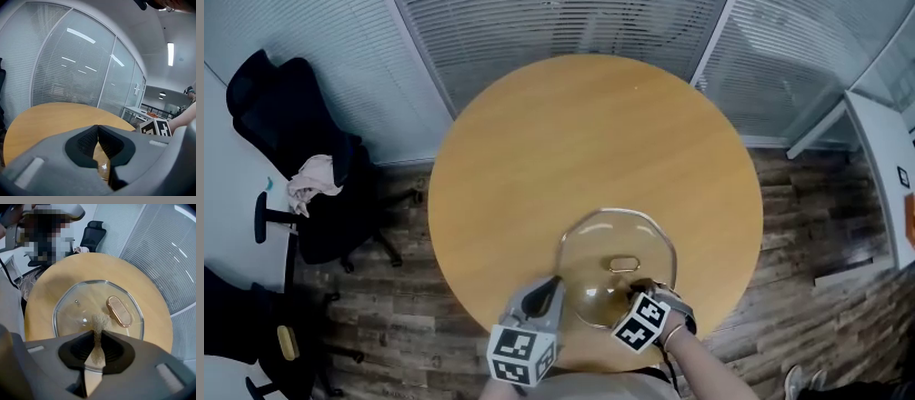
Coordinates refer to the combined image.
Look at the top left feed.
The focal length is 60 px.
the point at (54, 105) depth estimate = 0.53 meters
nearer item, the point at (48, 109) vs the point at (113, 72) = the point at (48, 109)
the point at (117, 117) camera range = 0.73 meters
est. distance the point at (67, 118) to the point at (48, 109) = 0.21 meters
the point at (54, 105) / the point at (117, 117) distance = 0.77 meters
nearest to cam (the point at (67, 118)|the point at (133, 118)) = the point at (67, 118)
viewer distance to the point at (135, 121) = 2.55 meters
